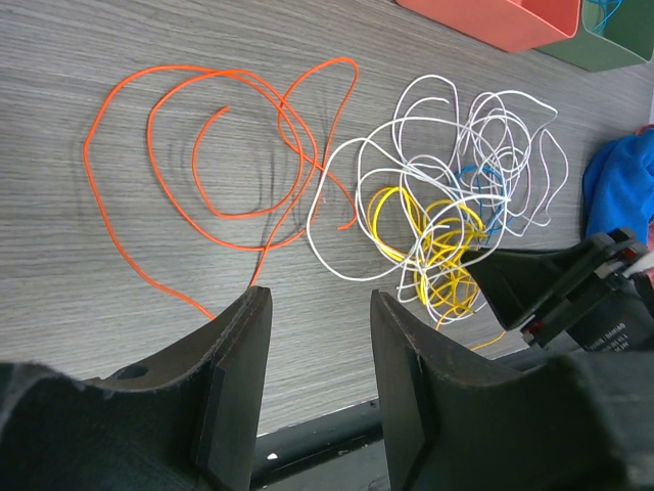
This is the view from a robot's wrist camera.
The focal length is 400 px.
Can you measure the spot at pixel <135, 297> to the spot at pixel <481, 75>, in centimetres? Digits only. 36.0
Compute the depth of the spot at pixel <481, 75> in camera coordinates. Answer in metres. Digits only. 0.386
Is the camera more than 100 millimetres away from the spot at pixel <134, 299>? Yep.
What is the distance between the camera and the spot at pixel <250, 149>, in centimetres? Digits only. 26.2
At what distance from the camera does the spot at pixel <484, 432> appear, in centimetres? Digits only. 5.1
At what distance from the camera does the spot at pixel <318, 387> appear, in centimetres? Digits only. 31.8
